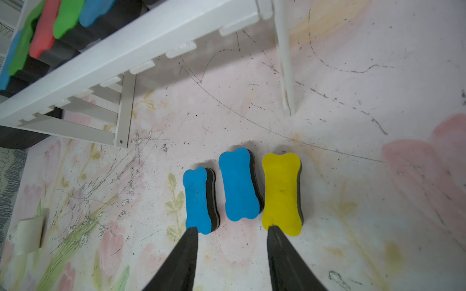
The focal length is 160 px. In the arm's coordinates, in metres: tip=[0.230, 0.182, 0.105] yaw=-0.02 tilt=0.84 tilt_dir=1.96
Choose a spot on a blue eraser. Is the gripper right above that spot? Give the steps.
Blue eraser: at (199, 198)
Where the gripper would land: (262, 219)
Gap right in the image ≈ -0.074 m
Gap up in the image ≈ 0.017 m
Image right, in the arm's axes = (cos(yaw), sin(yaw)) = (cos(-0.02), sin(-0.02)) = (1.000, -0.020)
Image up, in the arm's axes = (-sin(yaw), cos(yaw)) = (0.020, 1.000)
Move = gap right × image right + gap up × image up = -0.074 × (1.000, -0.020) + 0.017 × (0.020, 1.000) = (-0.074, 0.018) m
Goal = tip + move = (0.230, 0.182) + (-0.074, 0.018) = (0.156, 0.200) m
Length of the move = √((-0.074)² + 0.018²) = 0.076 m
Lined up (within 0.02 m)? 0.076 ≥ 0.02, so no
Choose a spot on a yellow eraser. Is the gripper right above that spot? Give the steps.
Yellow eraser: at (281, 194)
Where the gripper would land: (262, 219)
Gap right in the image ≈ 0.020 m
Gap up in the image ≈ 0.021 m
Image right, in the arm's axes = (cos(yaw), sin(yaw)) = (cos(-0.02), sin(-0.02)) = (1.000, -0.020)
Image up, in the arm's axes = (-sin(yaw), cos(yaw)) = (0.020, 1.000)
Move = gap right × image right + gap up × image up = 0.020 × (1.000, -0.020) + 0.021 × (0.020, 1.000) = (0.020, 0.021) m
Goal = tip + move = (0.230, 0.182) + (0.020, 0.021) = (0.250, 0.203) m
Length of the move = √(0.020² + 0.021²) = 0.029 m
Lined up (within 0.02 m)? 0.029 ≥ 0.02, so no
